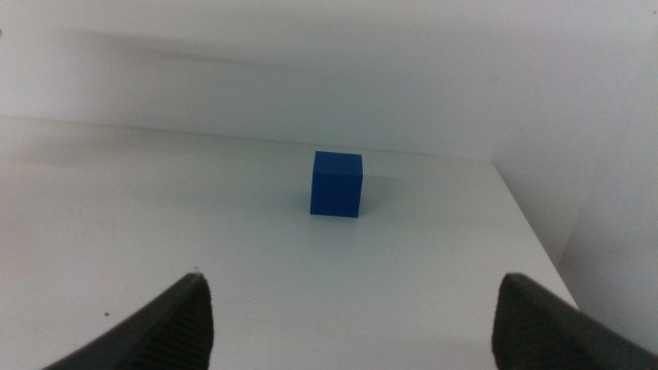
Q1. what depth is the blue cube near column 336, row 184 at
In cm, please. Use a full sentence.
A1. Looking through the camera, the blue cube near column 336, row 184 is about 46.7cm away.

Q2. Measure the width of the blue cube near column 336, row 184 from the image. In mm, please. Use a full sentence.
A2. A gripper closing on the blue cube near column 336, row 184 needs an opening of about 50mm.

